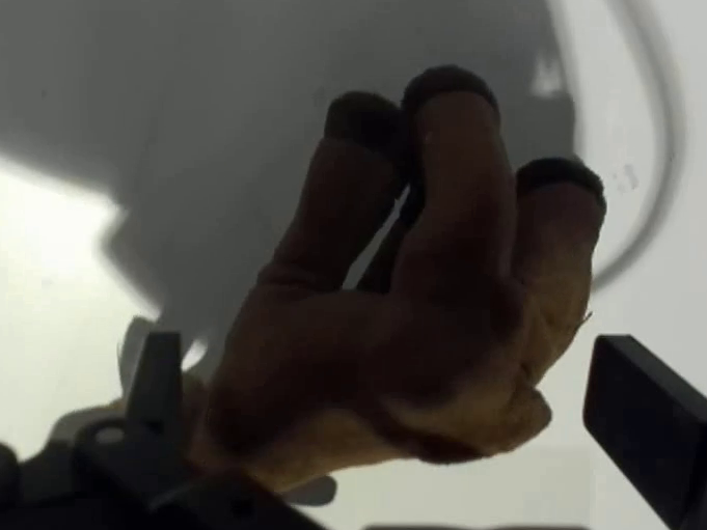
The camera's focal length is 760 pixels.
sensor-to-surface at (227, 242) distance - 27 cm
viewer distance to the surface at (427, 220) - 23 cm
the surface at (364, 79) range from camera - 27 cm
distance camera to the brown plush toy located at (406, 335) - 22 cm
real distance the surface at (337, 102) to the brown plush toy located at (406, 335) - 9 cm
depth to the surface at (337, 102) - 27 cm
